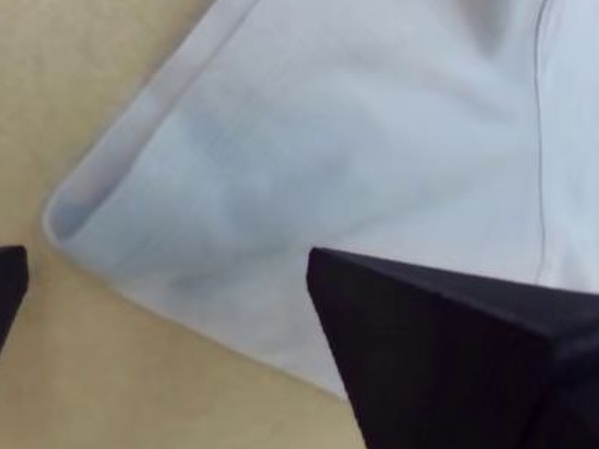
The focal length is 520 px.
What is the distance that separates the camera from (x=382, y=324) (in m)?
0.091

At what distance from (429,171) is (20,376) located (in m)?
0.139

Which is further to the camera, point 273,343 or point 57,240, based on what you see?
point 273,343

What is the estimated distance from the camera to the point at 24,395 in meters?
0.132

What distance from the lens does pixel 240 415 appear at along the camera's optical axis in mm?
165

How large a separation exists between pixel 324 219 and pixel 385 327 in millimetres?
64

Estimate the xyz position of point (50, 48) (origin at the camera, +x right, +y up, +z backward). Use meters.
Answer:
(-0.058, 0.041, -0.106)

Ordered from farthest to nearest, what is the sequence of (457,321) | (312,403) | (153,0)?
(312,403) > (153,0) > (457,321)

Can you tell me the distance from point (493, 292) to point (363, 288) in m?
0.029

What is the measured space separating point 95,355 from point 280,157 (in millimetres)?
77

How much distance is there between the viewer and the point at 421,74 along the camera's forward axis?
0.150m

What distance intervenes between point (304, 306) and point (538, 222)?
0.108 metres

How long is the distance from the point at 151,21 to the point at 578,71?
0.172 meters

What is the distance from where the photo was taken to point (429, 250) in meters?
0.174

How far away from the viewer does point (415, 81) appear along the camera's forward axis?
0.149 metres

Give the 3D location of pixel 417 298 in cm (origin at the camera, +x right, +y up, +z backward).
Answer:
(1.9, -1.2, -8.1)

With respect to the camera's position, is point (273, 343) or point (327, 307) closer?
point (327, 307)

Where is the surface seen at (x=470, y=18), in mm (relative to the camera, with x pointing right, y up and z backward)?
(59, 63, -152)

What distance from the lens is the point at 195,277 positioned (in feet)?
0.459

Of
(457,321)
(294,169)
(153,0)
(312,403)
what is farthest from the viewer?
(312,403)

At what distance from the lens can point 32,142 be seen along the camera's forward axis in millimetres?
111

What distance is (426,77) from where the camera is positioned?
0.151 metres

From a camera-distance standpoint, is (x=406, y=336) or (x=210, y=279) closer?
(x=406, y=336)
